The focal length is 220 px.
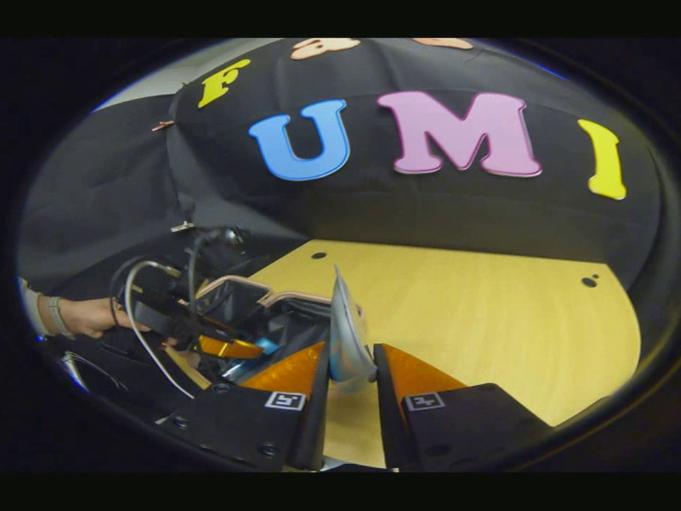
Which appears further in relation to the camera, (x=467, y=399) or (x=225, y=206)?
(x=225, y=206)

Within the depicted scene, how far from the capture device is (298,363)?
0.107 m

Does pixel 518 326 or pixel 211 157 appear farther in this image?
pixel 211 157

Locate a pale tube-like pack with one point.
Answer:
(345,334)

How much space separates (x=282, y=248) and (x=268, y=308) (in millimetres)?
382

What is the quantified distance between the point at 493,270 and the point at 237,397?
63.9 centimetres

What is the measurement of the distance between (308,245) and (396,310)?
0.516 metres

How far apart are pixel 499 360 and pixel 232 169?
34.47 inches

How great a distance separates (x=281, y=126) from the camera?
0.501 meters

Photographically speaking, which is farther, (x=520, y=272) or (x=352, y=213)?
(x=352, y=213)

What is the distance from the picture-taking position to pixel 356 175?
1.991 feet

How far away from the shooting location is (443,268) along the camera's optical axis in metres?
0.543

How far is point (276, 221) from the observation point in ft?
2.304

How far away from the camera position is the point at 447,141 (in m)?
0.424

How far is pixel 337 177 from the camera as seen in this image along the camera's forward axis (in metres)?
0.621

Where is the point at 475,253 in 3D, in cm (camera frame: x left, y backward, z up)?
(-42.7, -58.2, 1.8)

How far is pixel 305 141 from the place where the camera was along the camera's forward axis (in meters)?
0.539

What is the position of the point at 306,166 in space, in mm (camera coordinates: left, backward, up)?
(105, -589, 307)
